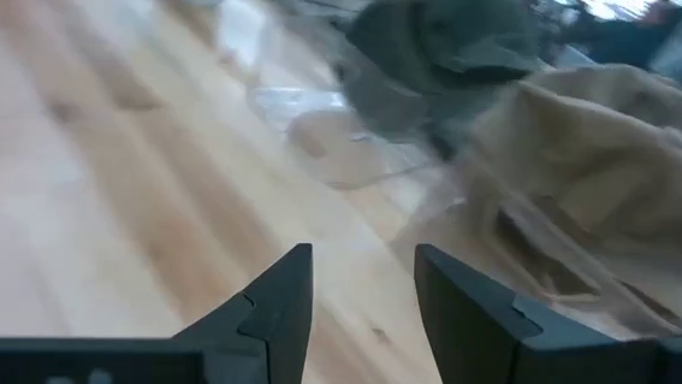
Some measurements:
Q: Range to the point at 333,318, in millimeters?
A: 241
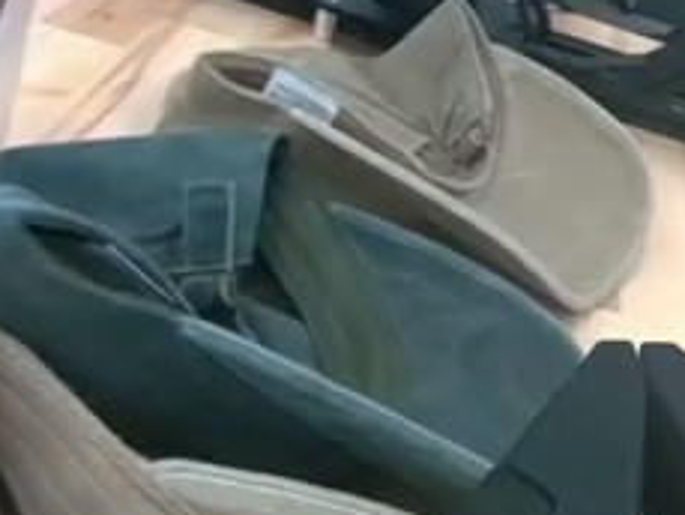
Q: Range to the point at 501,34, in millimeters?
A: 609
